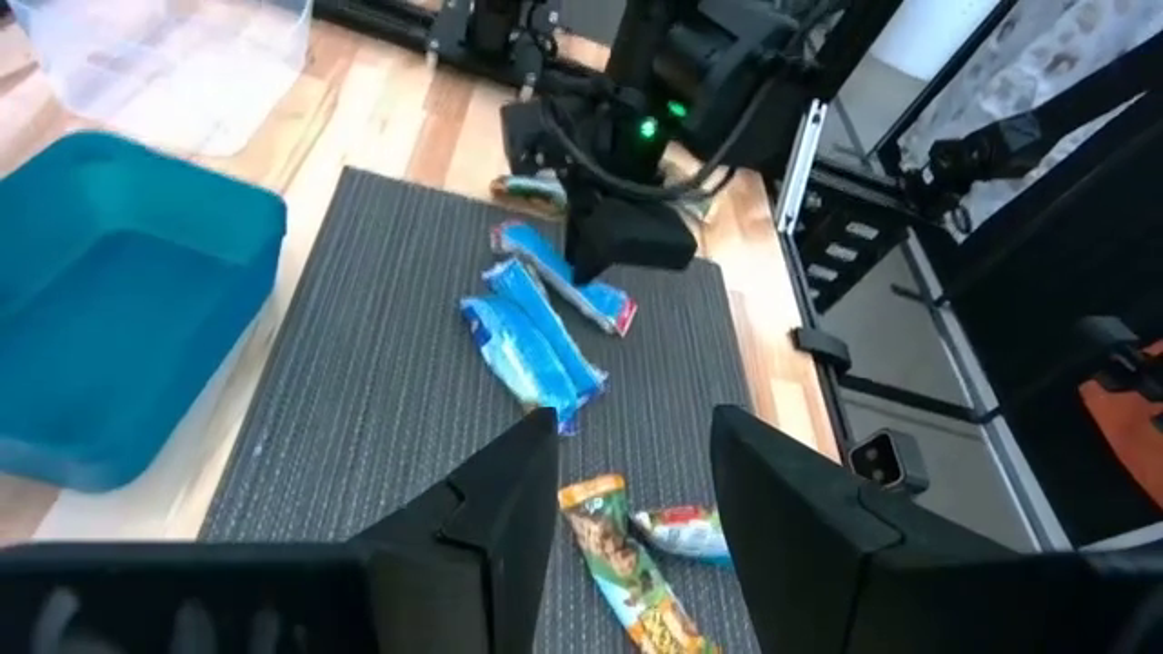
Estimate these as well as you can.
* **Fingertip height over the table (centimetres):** 26
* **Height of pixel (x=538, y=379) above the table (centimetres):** 2
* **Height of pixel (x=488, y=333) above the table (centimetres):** 2
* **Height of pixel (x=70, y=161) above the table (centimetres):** 6
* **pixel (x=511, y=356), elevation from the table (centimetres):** 2
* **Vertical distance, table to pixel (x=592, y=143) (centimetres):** 14
